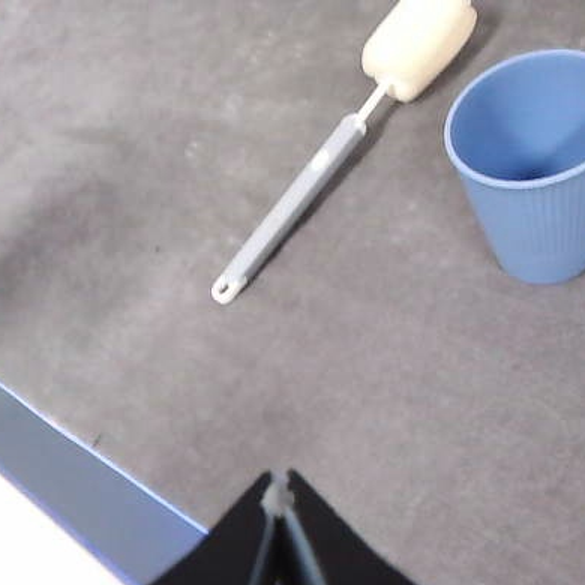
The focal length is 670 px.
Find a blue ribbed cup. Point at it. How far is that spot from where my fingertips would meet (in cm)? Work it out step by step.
Where the fingertips would meet: pixel (279, 488), depth ≈ 13.4 cm
Blue ribbed cup: pixel (536, 128), depth ≈ 35.4 cm
Ahead = object depth − fingertip depth = 35.4 − 13.4 = 22.0 cm
Right of the fingertips ≈ 13.3 cm
Down from the fingertips ≈ -14.6 cm
Total distance = √(ahead² + right² + down²) = √(22.0² + 13.3² + (-14.6)²) = 29.6 cm
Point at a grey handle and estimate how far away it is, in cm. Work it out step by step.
Location: (347, 135)
Edges: (216, 300), (359, 119)
Size in pixels = √((359 − 216)² + (300 − 119)²) = 231 px
Real size ≈ 16.1 cm
Distance = focal length × real size ÷ size in pixels = 670 × 16.1 ÷ 231 = 46.7 cm
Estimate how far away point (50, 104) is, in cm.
66.2
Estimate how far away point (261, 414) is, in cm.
42.2
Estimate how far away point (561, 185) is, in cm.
29.4
